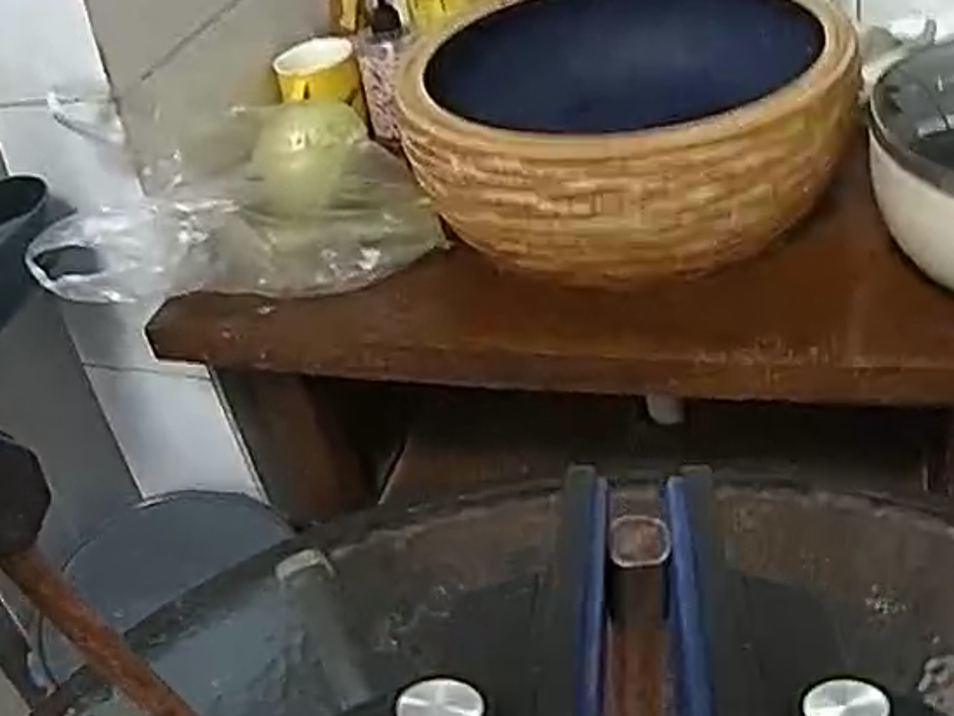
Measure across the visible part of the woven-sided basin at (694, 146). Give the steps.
Real size: about 34.7 cm
Edge pixels: (402, 129), (850, 129)
Apparent size = 850 - 402 = 448 px
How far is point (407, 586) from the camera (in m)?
0.611
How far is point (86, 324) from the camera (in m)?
0.981
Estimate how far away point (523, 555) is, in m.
0.627
